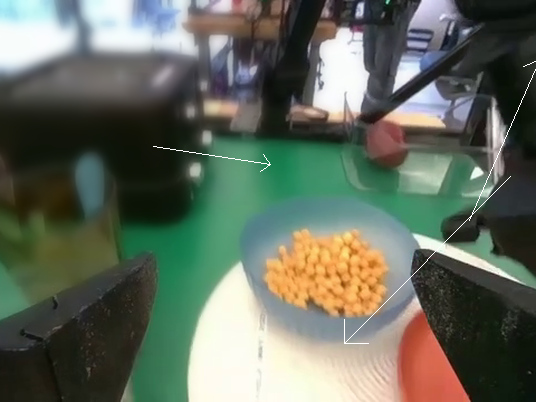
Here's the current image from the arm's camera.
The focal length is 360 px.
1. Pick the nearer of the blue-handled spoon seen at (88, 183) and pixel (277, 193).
blue-handled spoon seen at (88, 183)
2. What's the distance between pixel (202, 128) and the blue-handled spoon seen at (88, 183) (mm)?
380
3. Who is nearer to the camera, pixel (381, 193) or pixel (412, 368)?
pixel (412, 368)
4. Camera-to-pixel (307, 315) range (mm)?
285
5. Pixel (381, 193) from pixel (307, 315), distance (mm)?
327
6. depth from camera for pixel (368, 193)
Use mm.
560
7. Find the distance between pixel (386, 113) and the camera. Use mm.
649
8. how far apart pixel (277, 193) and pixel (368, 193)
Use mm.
139
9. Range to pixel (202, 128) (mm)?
573
